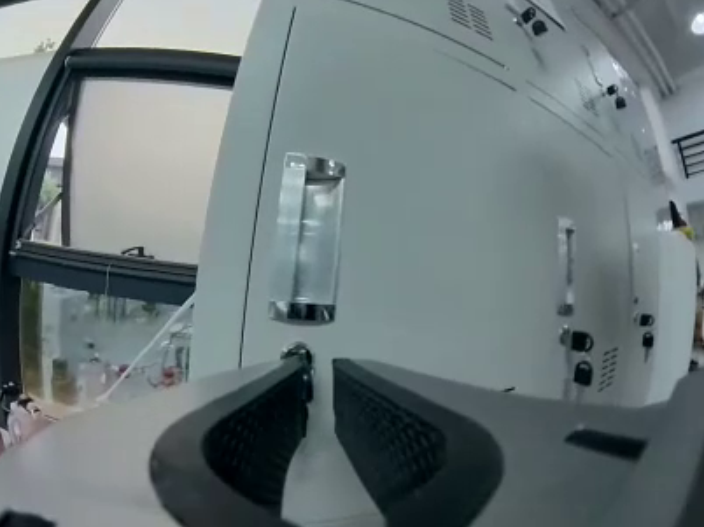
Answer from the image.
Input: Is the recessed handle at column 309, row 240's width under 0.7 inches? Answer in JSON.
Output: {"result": false}
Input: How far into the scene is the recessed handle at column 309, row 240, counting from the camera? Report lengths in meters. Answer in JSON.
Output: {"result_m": 0.167}
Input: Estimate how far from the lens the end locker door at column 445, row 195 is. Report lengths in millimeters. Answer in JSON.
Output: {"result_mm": 199}
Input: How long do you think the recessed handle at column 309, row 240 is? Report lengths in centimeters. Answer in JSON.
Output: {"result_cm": 11.0}
